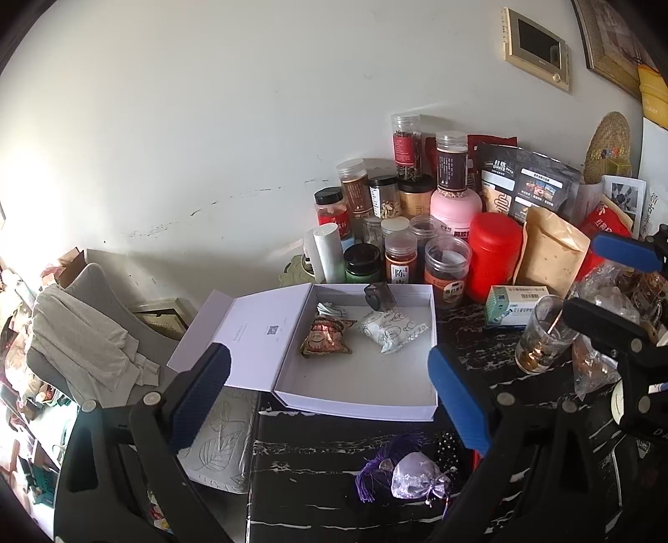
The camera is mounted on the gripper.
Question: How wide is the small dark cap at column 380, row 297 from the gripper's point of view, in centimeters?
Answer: 4

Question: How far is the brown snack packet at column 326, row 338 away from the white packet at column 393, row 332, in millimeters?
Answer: 109

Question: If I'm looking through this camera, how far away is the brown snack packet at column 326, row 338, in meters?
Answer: 0.41

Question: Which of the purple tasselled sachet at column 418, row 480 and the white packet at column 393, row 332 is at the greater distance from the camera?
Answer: white packet

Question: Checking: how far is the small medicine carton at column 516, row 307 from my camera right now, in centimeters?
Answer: 35

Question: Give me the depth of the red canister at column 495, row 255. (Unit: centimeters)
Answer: 36

